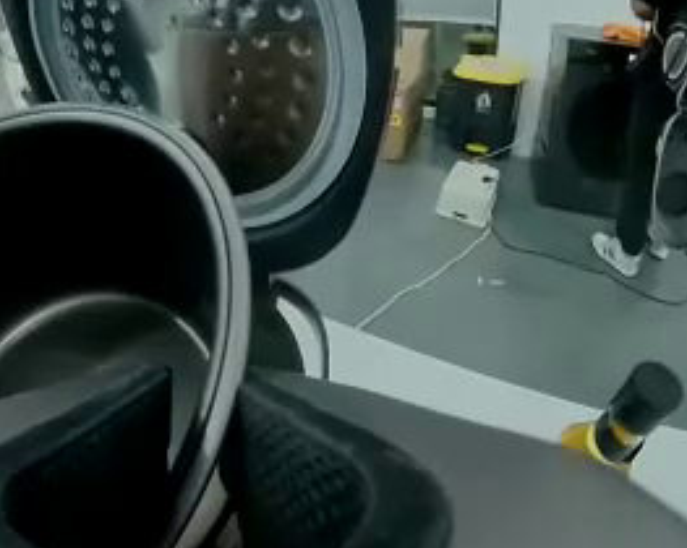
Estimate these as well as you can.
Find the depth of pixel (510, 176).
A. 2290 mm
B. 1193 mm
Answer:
A.
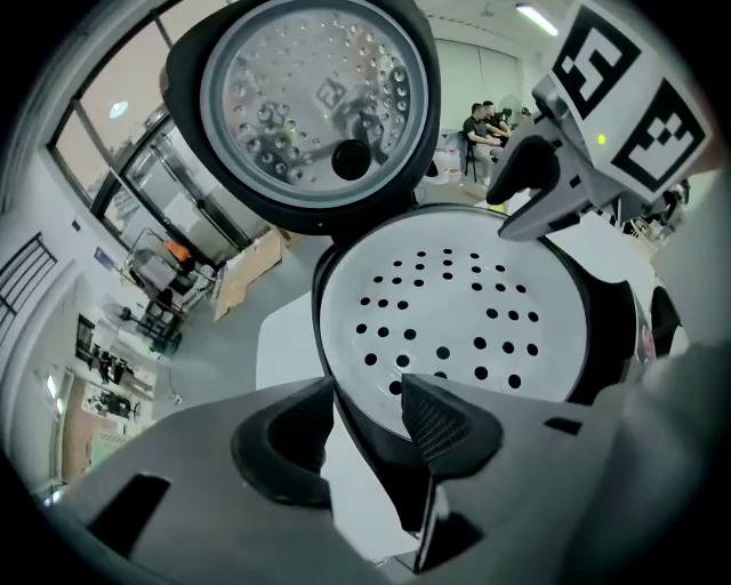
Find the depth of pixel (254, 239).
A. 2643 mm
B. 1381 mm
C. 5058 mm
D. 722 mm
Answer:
A.
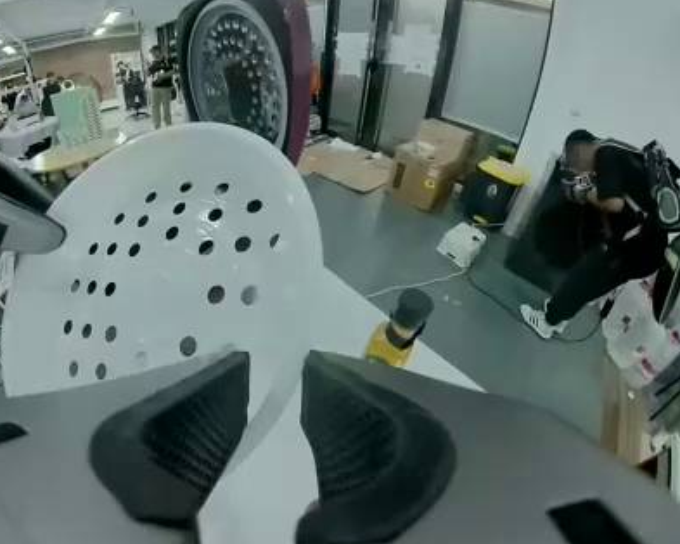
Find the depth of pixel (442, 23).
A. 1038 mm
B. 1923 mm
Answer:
B.
